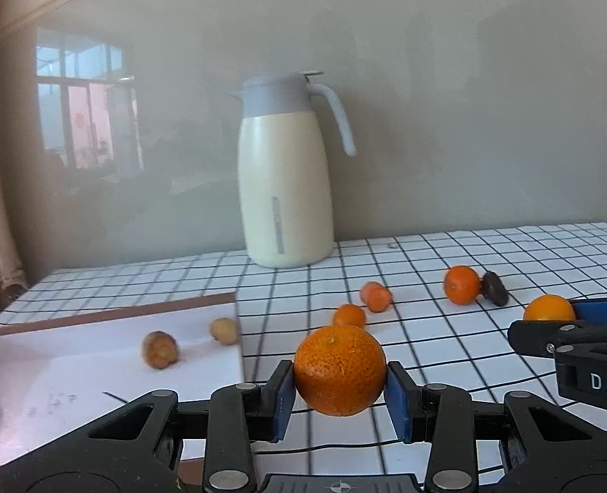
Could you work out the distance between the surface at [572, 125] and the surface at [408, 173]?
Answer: About 14.5 inches.
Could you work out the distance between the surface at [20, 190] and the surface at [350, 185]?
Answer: About 27.2 inches.
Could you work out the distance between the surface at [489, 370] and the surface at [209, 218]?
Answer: About 20.5 inches.
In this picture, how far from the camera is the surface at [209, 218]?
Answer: Close to 26.1 inches.
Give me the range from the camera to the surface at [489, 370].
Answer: Its depth is about 11.3 inches.
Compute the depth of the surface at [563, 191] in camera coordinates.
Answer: 24.7 inches or so.
